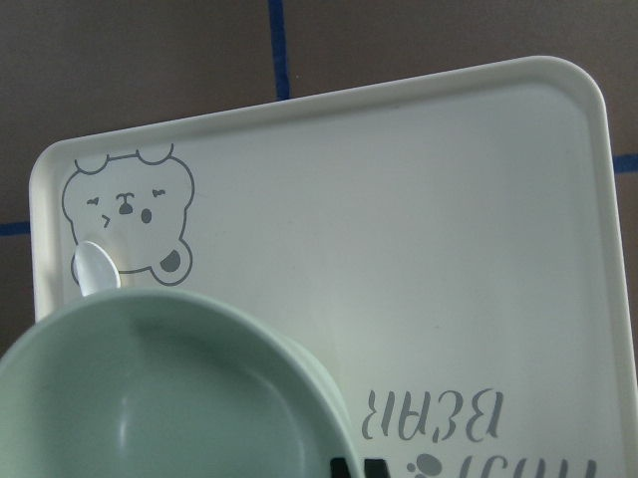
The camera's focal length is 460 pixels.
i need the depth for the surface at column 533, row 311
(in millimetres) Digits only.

256

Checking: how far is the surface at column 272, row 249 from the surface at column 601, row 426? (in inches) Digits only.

8.3

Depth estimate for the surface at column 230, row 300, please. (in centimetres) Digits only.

30.7

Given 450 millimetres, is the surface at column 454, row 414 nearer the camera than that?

yep

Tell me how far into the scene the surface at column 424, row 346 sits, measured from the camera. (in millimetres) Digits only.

272

